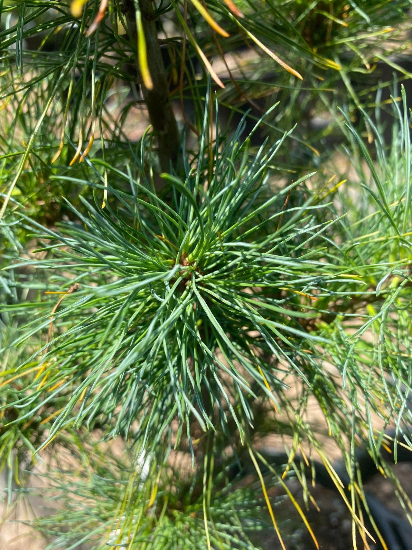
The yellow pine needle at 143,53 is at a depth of 0.260 m.
